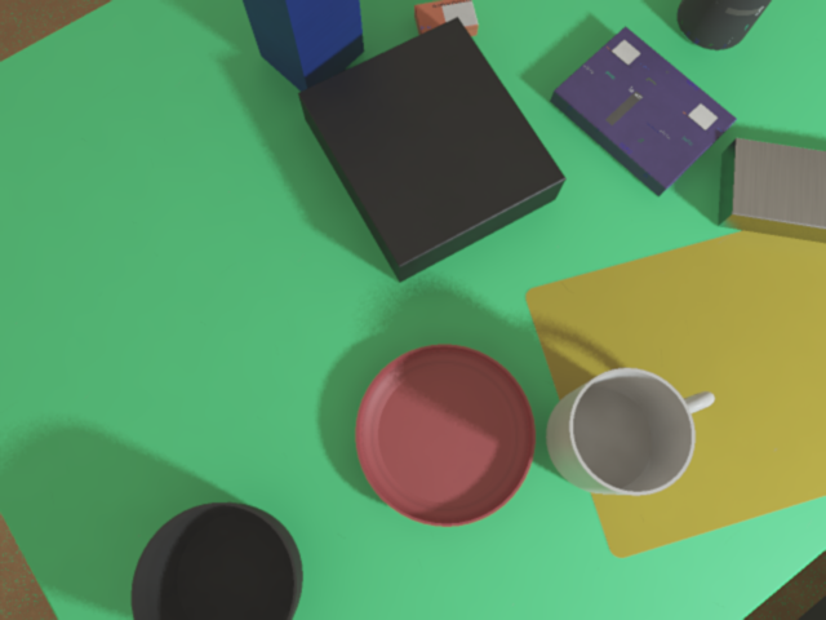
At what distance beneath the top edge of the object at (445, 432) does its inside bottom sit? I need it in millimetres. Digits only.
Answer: 14
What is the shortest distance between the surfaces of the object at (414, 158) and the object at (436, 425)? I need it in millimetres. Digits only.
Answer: 60
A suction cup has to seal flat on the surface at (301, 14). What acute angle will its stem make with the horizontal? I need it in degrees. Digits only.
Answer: 0
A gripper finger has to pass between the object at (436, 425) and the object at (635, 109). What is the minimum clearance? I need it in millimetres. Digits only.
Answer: 206
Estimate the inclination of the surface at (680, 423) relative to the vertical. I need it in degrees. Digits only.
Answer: 0
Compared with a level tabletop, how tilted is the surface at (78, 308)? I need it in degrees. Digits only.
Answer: 0
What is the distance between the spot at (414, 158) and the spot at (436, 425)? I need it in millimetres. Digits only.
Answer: 213
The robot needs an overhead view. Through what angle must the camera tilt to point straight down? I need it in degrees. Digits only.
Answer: 15
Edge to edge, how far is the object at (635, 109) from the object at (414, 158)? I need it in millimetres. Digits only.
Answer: 46
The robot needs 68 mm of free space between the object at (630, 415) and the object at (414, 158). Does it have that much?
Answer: Yes.
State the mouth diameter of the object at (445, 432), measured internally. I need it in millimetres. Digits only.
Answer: 132
